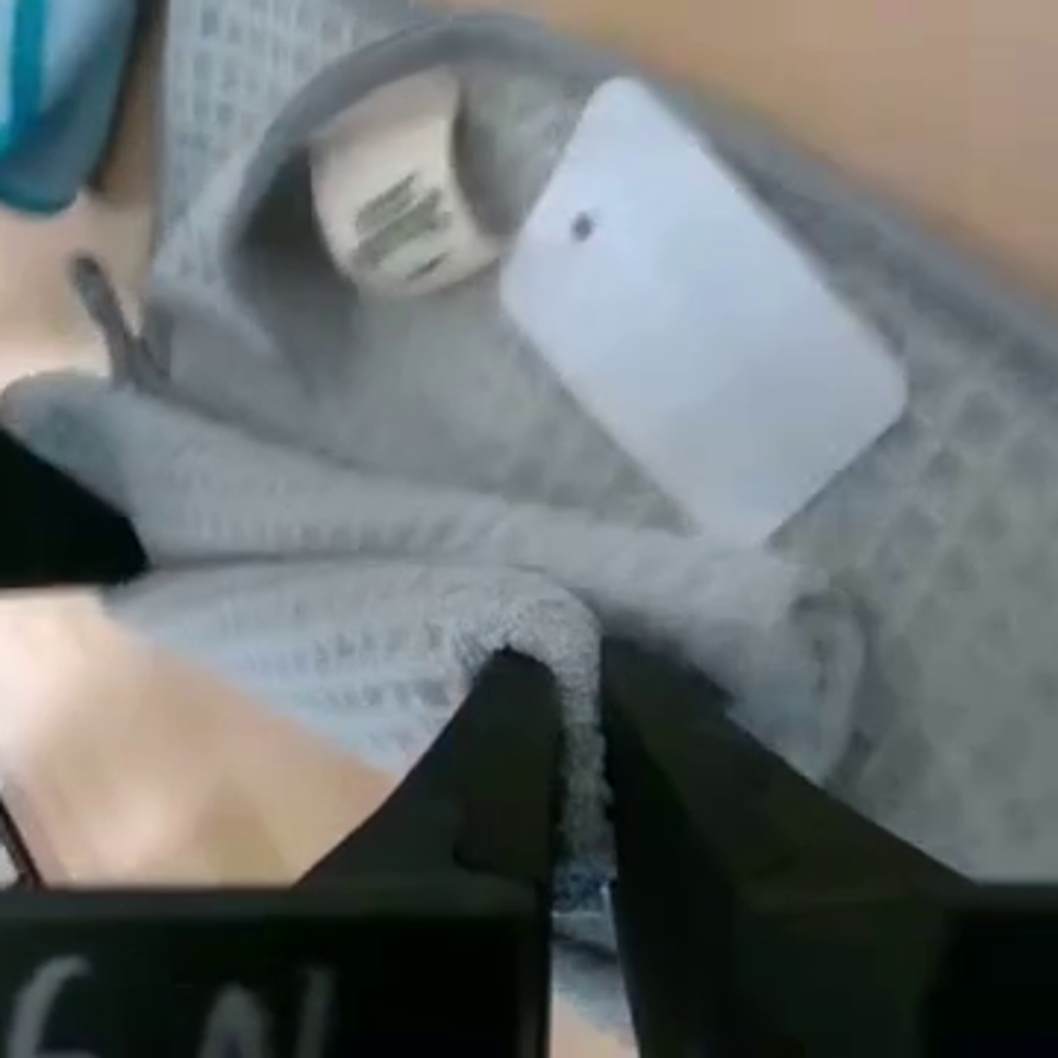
Is the white tag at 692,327 too broad to fit between fingers with a 4.6 cm opening?
nope

Thinking about the blue towel at 45,54, would the white tag need to go farther away from the camera or closer to the camera to end up in the same spot?
farther

Getting the blue towel at 45,54 to the white tag means moving it which way on screen, right or left?
right

I need the image direction: is the blue towel at 45,54 up or down from the white tag in this shot?
up

